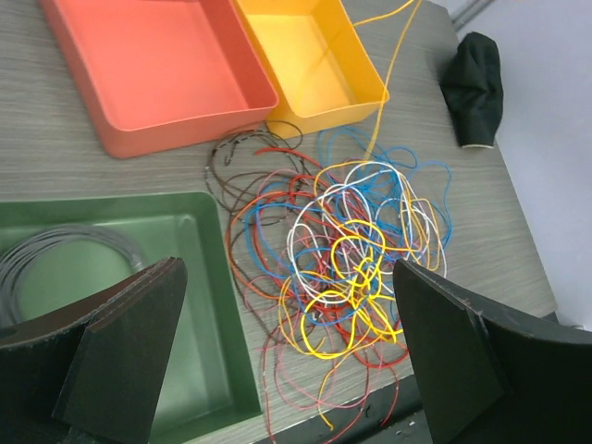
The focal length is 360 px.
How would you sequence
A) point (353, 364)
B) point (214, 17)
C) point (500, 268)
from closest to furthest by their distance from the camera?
point (353, 364), point (214, 17), point (500, 268)

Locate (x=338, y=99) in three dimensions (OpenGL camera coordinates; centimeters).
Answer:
(6.2, 18.7, -54.5)

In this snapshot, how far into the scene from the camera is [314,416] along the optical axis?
1.256ft

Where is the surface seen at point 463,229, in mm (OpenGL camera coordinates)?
(280, -10, -607)

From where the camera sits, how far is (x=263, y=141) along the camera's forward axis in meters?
0.450

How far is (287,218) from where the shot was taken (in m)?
0.426

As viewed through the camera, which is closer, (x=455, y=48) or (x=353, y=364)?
(x=353, y=364)

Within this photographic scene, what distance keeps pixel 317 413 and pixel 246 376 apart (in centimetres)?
11.6

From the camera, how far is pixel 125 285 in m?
0.108

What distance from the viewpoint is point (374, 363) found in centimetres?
43.4

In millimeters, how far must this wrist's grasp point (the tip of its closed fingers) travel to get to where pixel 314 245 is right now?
293

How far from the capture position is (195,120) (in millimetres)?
347

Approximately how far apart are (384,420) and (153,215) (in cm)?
35.5

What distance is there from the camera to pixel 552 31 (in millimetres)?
709

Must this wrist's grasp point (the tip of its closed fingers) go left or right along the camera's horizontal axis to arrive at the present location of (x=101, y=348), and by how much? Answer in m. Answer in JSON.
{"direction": "left", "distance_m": 0.042}

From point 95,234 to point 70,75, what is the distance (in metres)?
0.169

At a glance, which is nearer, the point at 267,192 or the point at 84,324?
the point at 84,324

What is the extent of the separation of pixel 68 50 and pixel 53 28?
4.2 cm

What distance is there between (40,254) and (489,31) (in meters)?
0.945

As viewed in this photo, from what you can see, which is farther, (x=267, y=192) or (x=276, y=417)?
(x=267, y=192)

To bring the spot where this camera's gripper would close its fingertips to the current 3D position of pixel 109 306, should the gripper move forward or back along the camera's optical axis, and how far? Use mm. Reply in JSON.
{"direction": "back", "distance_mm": 57}

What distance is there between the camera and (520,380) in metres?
0.067

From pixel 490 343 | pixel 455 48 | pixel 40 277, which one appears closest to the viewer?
pixel 490 343

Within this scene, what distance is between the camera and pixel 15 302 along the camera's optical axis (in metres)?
0.277

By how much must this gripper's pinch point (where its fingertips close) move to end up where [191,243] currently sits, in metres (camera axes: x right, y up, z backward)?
(-0.102, -0.002, -0.217)

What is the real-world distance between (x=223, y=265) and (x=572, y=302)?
2.374 feet

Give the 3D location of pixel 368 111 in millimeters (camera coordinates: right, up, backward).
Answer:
(102, 160, -516)
